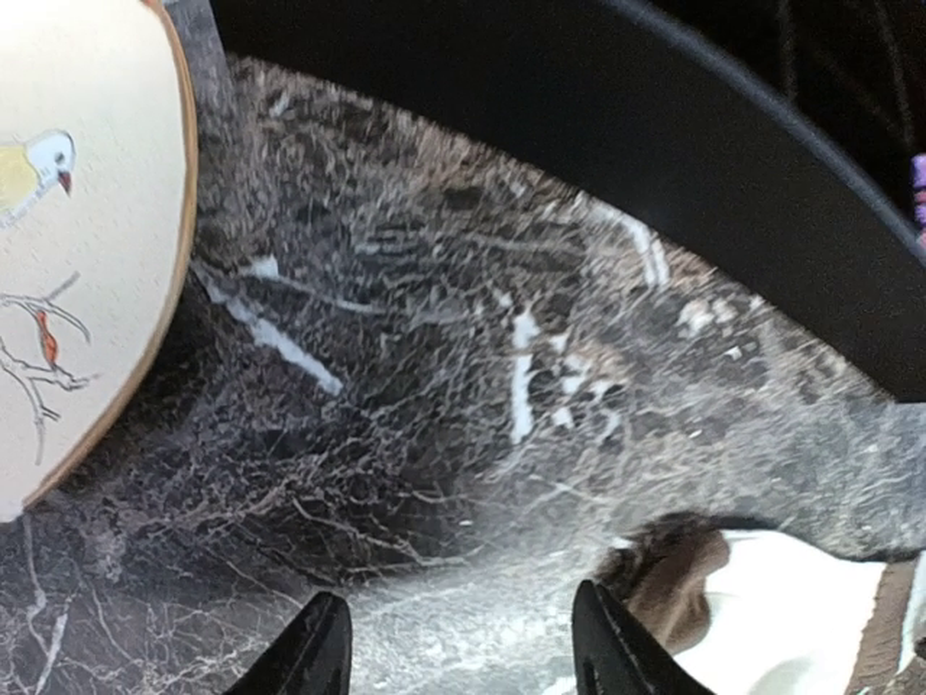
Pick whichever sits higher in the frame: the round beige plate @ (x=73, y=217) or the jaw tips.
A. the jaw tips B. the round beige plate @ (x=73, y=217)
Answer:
B.
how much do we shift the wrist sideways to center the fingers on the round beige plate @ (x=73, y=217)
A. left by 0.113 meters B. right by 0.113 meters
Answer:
A.
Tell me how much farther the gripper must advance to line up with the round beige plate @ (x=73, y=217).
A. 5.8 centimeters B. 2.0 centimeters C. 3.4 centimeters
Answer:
A.
